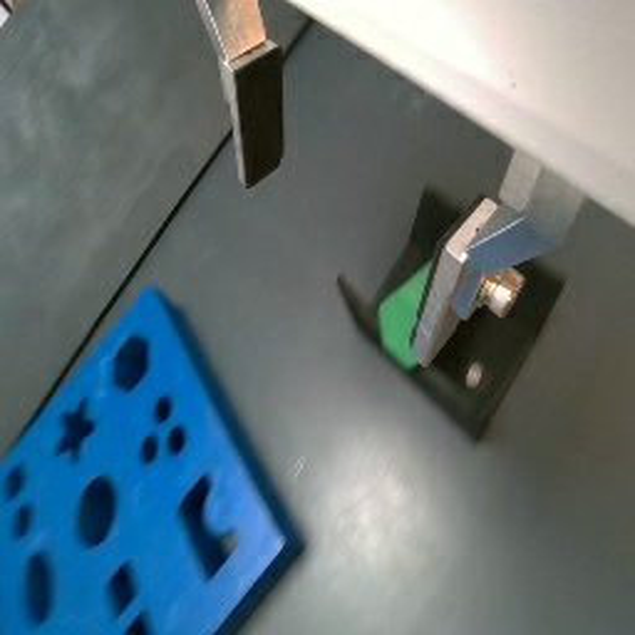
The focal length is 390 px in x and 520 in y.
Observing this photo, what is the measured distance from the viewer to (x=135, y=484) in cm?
31.8

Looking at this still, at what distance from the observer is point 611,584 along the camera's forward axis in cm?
24.6

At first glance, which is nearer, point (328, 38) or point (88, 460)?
point (88, 460)

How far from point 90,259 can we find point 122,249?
35 mm

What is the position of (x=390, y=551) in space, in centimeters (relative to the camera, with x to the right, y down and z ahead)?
(6.1, 13.1, 29.1)

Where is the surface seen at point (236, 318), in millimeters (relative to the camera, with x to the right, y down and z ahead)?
(-74, -1, 394)

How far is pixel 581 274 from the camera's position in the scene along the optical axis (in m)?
0.30

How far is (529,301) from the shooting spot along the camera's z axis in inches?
11.41

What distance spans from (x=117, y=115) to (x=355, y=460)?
373 mm

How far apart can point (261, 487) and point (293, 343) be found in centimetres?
10.7

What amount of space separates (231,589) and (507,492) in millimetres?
203

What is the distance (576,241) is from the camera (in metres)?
0.31

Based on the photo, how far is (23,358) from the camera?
426mm

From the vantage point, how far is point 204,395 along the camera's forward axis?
321 millimetres

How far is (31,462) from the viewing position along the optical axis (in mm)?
361

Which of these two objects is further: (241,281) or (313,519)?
(241,281)

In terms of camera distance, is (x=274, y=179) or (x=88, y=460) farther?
(x=274, y=179)

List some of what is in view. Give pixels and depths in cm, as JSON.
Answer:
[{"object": "board", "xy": [110, 472], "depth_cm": 33.0}, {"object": "fixture", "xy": [494, 373], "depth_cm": 29.6}]
